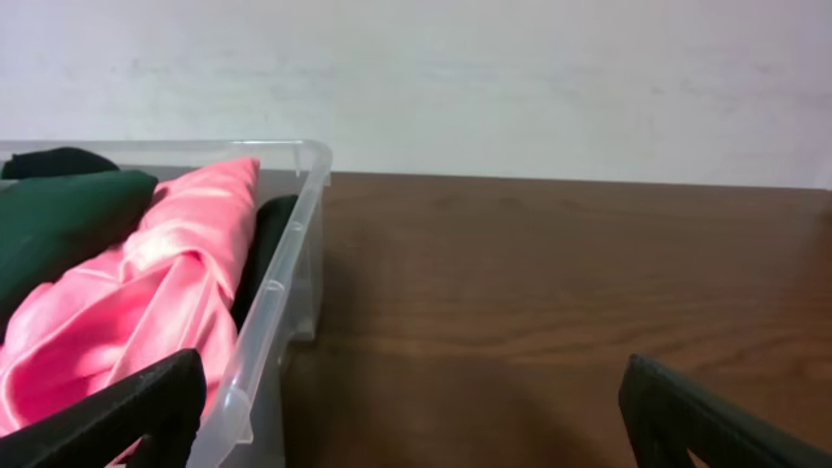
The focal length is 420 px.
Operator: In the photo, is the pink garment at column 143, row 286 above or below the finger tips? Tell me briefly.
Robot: The pink garment at column 143, row 286 appears above the finger tips in the photo.
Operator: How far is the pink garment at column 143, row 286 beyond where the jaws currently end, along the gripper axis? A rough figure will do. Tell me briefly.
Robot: Around 3 inches to go.
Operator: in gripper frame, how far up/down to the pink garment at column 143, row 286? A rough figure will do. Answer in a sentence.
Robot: You'd move 1 inch down.
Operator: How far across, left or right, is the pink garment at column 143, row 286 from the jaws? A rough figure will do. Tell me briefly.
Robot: Approximately 5 inches to the left.
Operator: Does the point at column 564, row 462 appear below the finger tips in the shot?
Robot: Yes.
